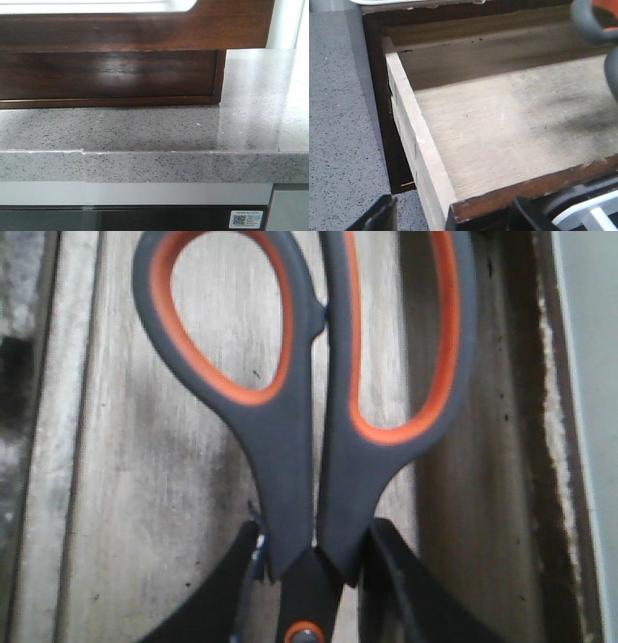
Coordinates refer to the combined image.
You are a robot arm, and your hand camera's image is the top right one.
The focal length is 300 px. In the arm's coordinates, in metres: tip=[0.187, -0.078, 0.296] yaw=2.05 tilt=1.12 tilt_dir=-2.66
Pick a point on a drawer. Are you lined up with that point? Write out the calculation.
Drawer: pixel (503, 126)
Spot straight below the gripper: (452, 230)
Offset right in the image ~ 0.045 m
Offset up in the image ~ 0.126 m
Image right, in the arm's axes = (cos(yaw), sin(yaw)) = (cos(2.05), sin(2.05)) = (-0.461, 0.887)
Image up, in the arm's axes = (-sin(yaw), cos(yaw)) = (-0.887, -0.461)
Move = offset right * image right + offset up * image up = 0.045 * (-0.461, 0.887) + 0.126 * (-0.887, -0.461) = (-0.133, -0.018) m
Target = tip + move = (0.187, -0.078) + (-0.133, -0.018) = (0.054, -0.096) m
Length of the move = sqrt((-0.133)**2 + (-0.018)**2) = 0.134 m
Lined up (within 0.02 m)? 0.134 >= 0.02, so no
